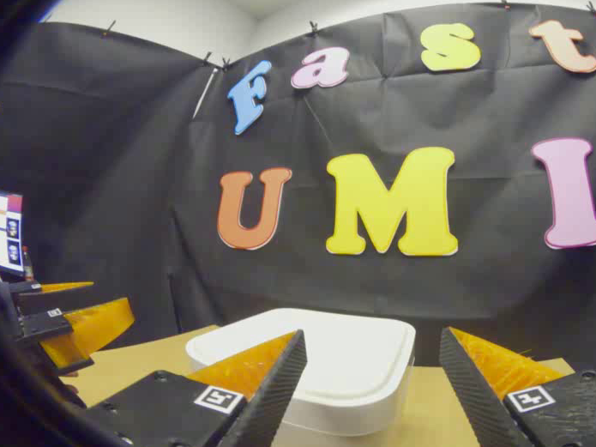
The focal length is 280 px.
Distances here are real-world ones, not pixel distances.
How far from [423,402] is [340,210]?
599 millimetres

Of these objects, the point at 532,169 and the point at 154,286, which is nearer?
the point at 532,169

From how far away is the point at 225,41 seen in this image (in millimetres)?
1442

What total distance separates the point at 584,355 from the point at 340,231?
0.807 meters

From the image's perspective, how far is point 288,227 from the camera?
832 millimetres

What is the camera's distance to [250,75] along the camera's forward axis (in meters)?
1.074

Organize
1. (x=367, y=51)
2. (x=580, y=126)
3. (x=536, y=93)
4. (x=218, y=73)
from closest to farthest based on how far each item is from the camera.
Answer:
(x=580, y=126), (x=536, y=93), (x=367, y=51), (x=218, y=73)

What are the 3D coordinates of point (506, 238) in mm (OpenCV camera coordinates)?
(455, 43, 473)

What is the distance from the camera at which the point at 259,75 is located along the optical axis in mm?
1042

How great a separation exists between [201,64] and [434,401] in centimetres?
180.2

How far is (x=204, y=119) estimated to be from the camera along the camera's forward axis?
1156 mm

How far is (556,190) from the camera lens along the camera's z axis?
15.31 inches

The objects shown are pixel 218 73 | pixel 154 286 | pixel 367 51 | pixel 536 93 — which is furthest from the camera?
pixel 218 73

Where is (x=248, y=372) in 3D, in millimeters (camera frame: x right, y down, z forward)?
(-28, 76, 107)

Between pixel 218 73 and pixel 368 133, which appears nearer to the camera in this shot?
pixel 368 133

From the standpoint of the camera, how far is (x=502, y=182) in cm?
49.0

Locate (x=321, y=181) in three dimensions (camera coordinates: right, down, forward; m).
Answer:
(0.066, -0.140, 0.794)

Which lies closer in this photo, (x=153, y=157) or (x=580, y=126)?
(x=580, y=126)

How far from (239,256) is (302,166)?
0.401 metres

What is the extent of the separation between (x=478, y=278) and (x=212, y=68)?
1609 millimetres

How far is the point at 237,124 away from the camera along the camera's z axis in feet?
3.440

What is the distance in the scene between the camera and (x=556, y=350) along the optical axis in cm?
36.8

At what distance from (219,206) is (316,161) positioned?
1.397 feet
